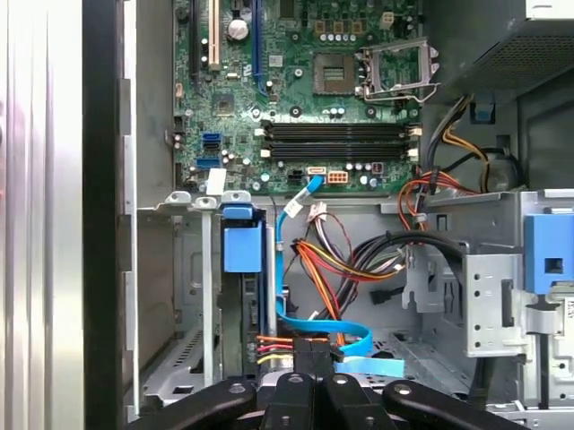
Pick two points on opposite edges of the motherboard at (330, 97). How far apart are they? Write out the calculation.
True size ≈ 24.4 cm
Edge pixels: (174, 97), (422, 97)
Size in the image = 422 − 174 = 248 px
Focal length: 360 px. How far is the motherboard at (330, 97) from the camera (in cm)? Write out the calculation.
Depth = focal length × true size / size in the image = 360 × 24.4 / 248 = 35.4 cm
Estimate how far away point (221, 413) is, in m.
0.10
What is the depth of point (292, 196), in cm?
35.7
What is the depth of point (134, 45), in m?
0.20
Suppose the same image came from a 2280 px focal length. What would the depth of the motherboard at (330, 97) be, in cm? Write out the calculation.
Depth = focal length × true size / size in the image = 2280 × 24.4 / 248 = 224.3 cm
